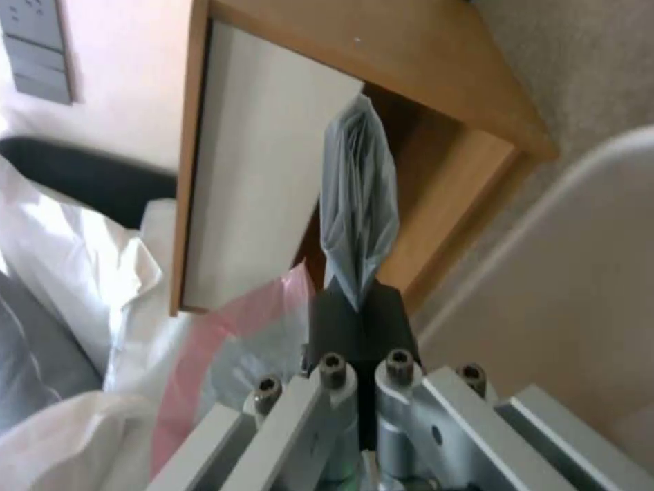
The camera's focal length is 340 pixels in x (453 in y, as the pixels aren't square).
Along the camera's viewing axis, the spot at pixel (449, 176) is 0.530 meters out.
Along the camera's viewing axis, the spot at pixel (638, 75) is 0.379 meters out.
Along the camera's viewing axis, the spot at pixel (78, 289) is 0.648 meters out.
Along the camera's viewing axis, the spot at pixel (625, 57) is 0.393 meters out.
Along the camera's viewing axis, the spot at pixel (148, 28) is 0.601 meters out.
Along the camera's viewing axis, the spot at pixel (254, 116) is 0.344 meters out.
